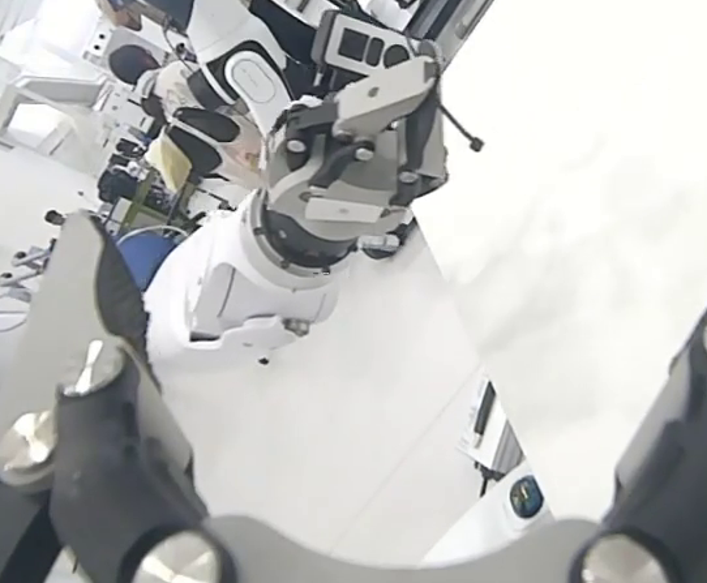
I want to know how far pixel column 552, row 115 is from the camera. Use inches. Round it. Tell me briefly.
Depth: 17 inches.

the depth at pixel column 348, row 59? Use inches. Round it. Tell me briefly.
Somewhere near 13 inches.

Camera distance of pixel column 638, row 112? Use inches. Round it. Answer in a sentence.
That's 14 inches.

